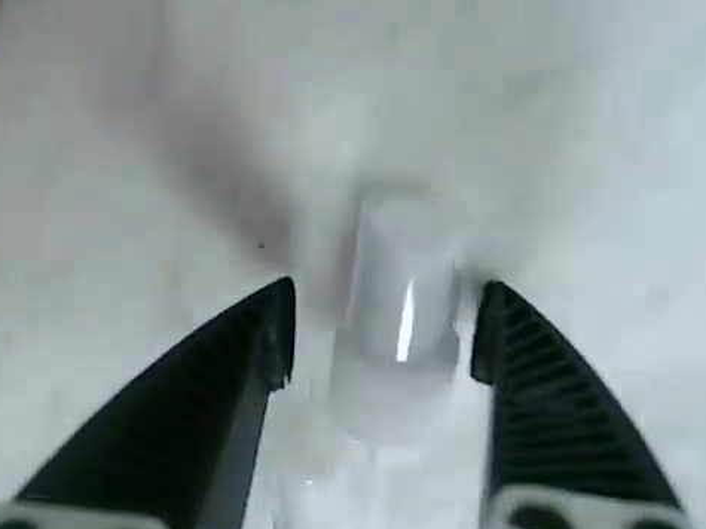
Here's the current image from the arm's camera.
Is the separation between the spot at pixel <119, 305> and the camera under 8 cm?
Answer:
No
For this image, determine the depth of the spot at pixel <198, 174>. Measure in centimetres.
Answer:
12.4
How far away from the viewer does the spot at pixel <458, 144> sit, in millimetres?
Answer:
113
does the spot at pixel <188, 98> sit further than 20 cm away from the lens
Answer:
No
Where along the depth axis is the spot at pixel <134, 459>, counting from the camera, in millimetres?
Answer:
93
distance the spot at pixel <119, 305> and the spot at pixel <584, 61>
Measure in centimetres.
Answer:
10.2
